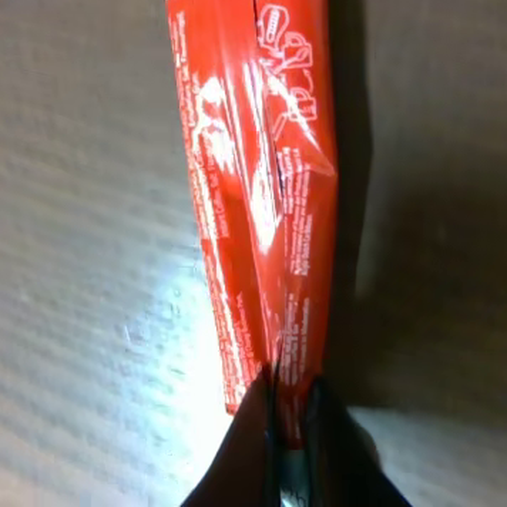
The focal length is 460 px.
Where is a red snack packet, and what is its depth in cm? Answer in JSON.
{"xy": [248, 37], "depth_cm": 8.3}
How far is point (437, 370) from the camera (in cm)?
9.4
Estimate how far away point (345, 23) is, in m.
0.086
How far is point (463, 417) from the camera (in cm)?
9.5
